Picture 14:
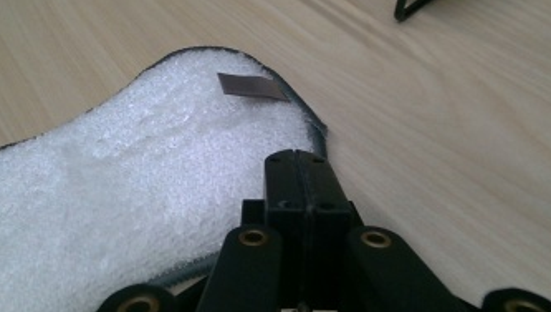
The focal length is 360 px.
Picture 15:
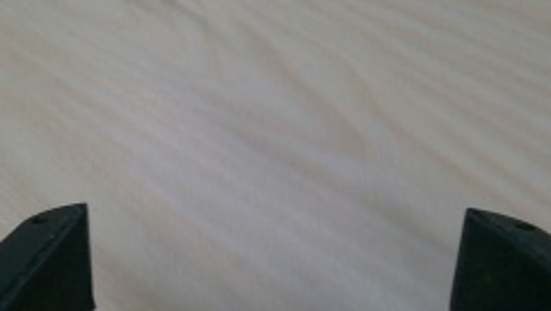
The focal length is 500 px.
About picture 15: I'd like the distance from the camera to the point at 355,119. about 6.5 inches
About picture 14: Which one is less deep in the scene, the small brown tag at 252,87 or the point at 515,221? the point at 515,221
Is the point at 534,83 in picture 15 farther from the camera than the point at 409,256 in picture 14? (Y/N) Y
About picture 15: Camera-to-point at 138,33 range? about 7.1 inches
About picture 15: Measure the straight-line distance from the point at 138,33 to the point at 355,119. about 3.3 inches
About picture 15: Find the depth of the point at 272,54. about 7.0 inches
